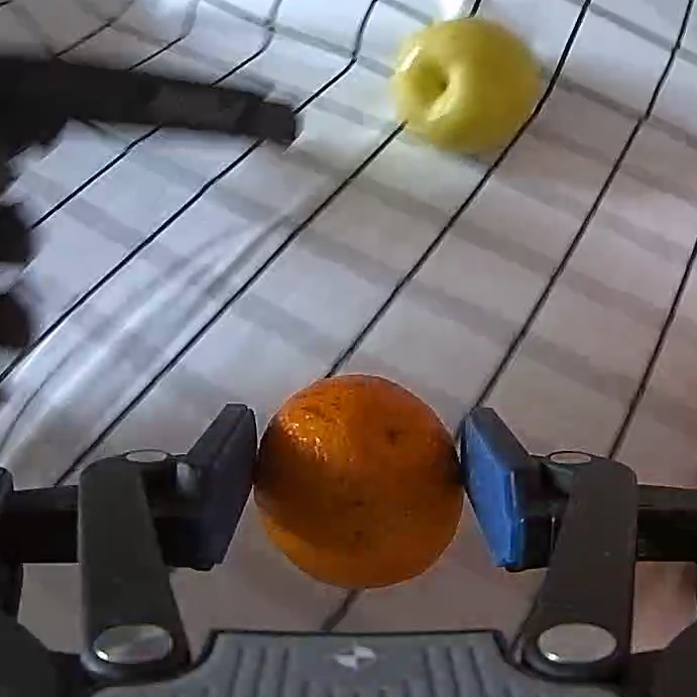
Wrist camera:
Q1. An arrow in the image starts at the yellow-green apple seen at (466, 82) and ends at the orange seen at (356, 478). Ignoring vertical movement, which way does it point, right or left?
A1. Left

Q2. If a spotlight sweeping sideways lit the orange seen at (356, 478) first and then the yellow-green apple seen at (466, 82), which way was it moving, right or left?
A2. Right

